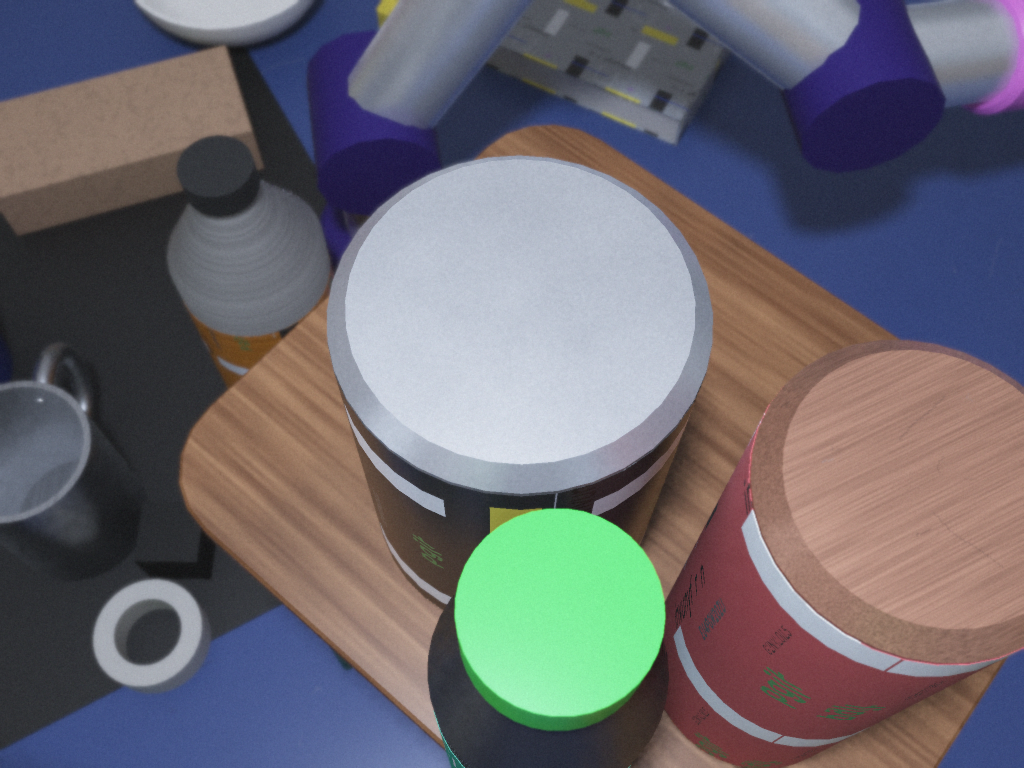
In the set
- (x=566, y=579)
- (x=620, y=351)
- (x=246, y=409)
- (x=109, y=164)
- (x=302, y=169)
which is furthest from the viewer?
(x=302, y=169)

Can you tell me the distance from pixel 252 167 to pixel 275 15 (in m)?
0.270

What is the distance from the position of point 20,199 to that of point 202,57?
0.442 ft

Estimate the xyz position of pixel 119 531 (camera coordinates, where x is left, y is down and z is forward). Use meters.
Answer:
(0.192, 0.072, 0.539)

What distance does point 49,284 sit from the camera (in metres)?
0.629

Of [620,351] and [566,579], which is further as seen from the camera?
[620,351]

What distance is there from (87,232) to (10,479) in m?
0.166

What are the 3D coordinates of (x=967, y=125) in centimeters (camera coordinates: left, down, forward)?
(-28.5, -16.2, 68.8)

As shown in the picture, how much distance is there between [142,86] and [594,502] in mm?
534

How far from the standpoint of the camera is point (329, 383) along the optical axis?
1.054 feet

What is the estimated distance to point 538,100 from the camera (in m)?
0.693

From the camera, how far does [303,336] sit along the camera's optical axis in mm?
328

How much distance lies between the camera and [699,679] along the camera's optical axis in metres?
0.234

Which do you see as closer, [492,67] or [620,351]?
[620,351]

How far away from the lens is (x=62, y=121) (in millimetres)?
634

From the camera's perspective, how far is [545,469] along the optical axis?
0.193 meters

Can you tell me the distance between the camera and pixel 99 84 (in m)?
0.646

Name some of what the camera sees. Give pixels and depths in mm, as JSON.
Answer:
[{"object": "can", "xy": [853, 555], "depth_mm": 161}]
